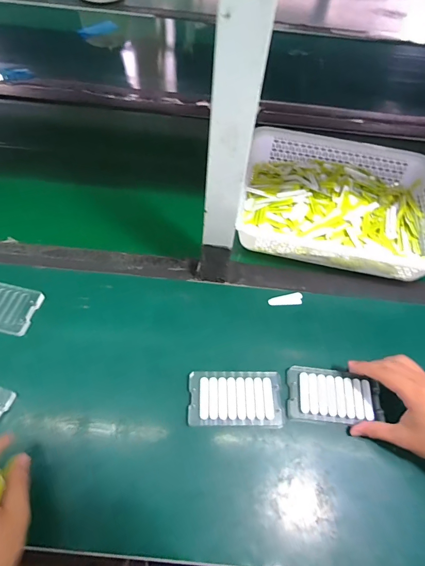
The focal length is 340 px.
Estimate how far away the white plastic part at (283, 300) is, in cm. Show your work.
Edge pixels: (268, 300), (302, 298)
Real span ≈ 5.4 cm
Span in the image = √((302 − 268)² + (300 − 298)²) = 34 px
Distance from the camera = focal length × real span ÷ span in the image = 340 × 5.4 ÷ 34 = 54.0 cm
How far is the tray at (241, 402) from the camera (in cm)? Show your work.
Edge pixels: (187, 408), (283, 408)
Real span ≈ 12.6 cm
Span in the image = 283 − 187 = 96 px
Distance from the camera = focal length × real span ÷ span in the image = 340 × 12.6 ÷ 96 = 44.6 cm
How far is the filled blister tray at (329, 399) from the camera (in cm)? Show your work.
Edge pixels: (287, 401), (383, 411)
Real span ≈ 12.9 cm
Span in the image = √((383 − 287)² + (411 − 401)²) = 97 px
Distance from the camera = focal length × real span ÷ span in the image = 340 × 12.9 ÷ 97 = 45.2 cm
